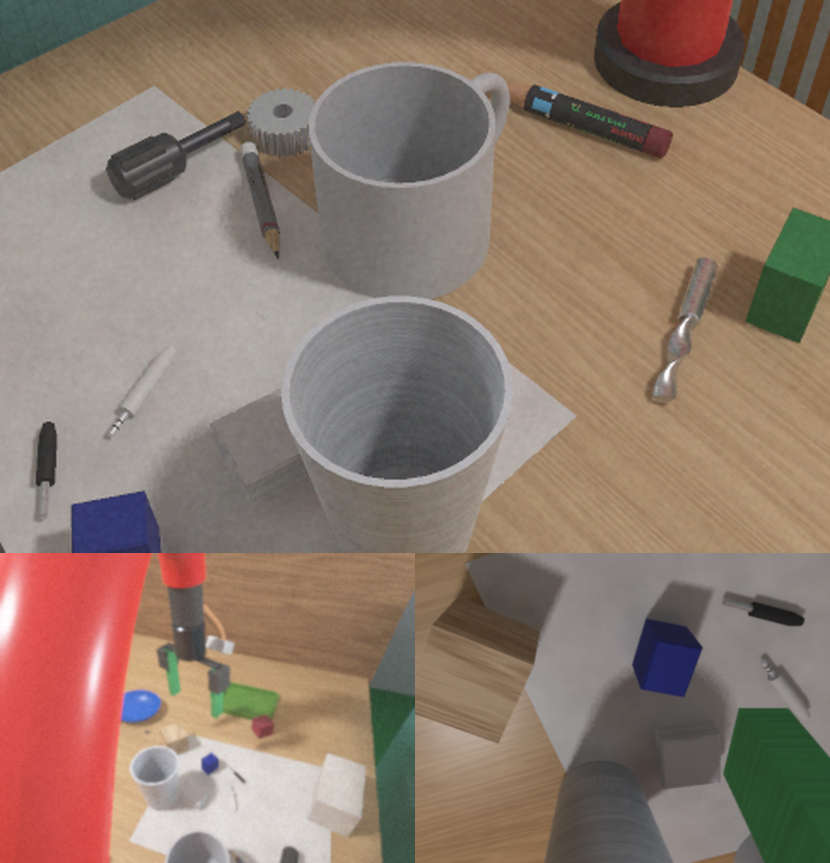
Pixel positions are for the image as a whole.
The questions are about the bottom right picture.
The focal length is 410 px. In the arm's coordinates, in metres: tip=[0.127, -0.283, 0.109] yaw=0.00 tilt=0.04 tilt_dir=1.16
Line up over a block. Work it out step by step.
Block: at (473, 669)
Going straight down, the gripper lands at: (556, 601)
Offset right in the picture ~ -0.039 m
Offset up in the picture ~ -0.020 m
Picture right, in the arm's axes = (cos(yaw), sin(yaw)) = (cos(0.00), sin(0.00)) = (1.000, 0.000)
Picture up, in the arm's axes = (-sin(yaw), cos(yaw)) = (0.000, 1.000)
Move = offset right * picture right + offset up * picture up = -0.039 * (1.000, 0.000) + (-0.020) * (0.000, 1.000) = (-0.039, -0.020) m
New position = tip + move = (0.127, -0.283) + (-0.039, -0.020) = (0.088, -0.303) m
Distance to move = sqrt((-0.039)**2 + (-0.020)**2) = 0.044 m
Already lined up (within 0.02 m)? 0.044 >= 0.02, so no
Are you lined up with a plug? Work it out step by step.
Plug: at (768, 612)
Going straight down, the gripper lands at: (556, 601)
Offset right in the picture ~ 0.120 m
Offset up in the picture ~ -0.005 m
Picture right, in the arm's axes = (cos(yaw), sin(yaw)) = (cos(0.00), sin(0.00)) = (1.000, 0.000)
Picture up, in the arm's axes = (-sin(yaw), cos(yaw)) = (0.000, 1.000)
Move = offset right * picture right + offset up * picture up = 0.120 * (1.000, 0.000) + (-0.005) * (0.000, 1.000) = (0.120, -0.005) m
New position = tip + move = (0.127, -0.283) + (0.120, -0.005) = (0.247, -0.288) m
Distance to move = sqrt(0.120**2 + (-0.005)**2) = 0.120 m
Lined up (within 0.02 m)? 0.120 >= 0.02, so no
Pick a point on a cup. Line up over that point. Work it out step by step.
Cup: at (609, 853)
Going straight down, the gripper lands at: (556, 601)
Offset right in the picture ~ 0.027 m
Offset up in the picture ~ -0.104 m
Picture right, in the arm's axes = (cos(yaw), sin(yaw)) = (cos(0.00), sin(0.00)) = (1.000, 0.000)
Picture up, in the arm's axes = (-sin(yaw), cos(yaw)) = (0.000, 1.000)
Move = offset right * picture right + offset up * picture up = 0.027 * (1.000, 0.000) + (-0.104) * (0.000, 1.000) = (0.027, -0.104) m
New position = tip + move = (0.127, -0.283) + (0.027, -0.104) = (0.154, -0.387) m
Distance to move = sqrt(0.027**2 + (-0.104)**2) = 0.107 m
Already lined up (within 0.02 m)? 0.107 >= 0.02, so no
